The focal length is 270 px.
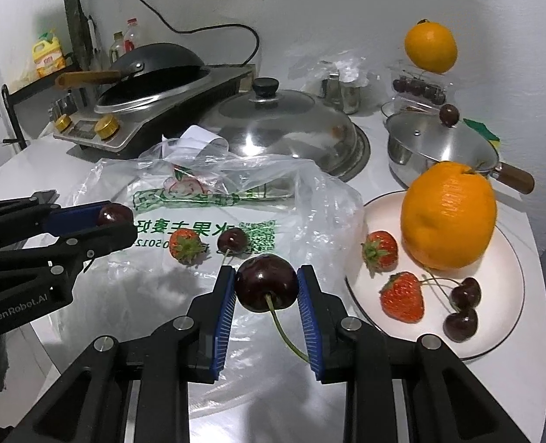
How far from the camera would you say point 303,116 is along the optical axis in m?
0.345

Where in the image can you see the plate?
(505, 323)

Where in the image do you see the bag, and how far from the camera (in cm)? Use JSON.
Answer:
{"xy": [226, 218], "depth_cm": 29.7}

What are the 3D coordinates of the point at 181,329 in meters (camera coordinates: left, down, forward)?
(0.028, 0.034, 0.075)

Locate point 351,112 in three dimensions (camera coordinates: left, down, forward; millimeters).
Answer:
(-165, -224, 506)

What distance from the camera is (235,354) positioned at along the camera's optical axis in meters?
0.182

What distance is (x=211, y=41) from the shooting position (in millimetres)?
617

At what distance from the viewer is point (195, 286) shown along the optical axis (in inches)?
9.03

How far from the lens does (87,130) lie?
38.3cm

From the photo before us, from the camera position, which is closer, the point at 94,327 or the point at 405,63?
the point at 94,327

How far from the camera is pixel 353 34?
1.521ft

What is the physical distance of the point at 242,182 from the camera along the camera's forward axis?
10.92 inches

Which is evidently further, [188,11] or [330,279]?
[188,11]

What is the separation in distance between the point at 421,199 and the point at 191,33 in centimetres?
75.0

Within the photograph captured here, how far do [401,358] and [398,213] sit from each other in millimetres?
218

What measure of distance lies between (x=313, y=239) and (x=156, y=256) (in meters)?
0.163

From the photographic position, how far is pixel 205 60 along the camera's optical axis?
667 millimetres

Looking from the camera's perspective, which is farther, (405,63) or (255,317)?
(405,63)

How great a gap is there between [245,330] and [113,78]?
20.60 inches
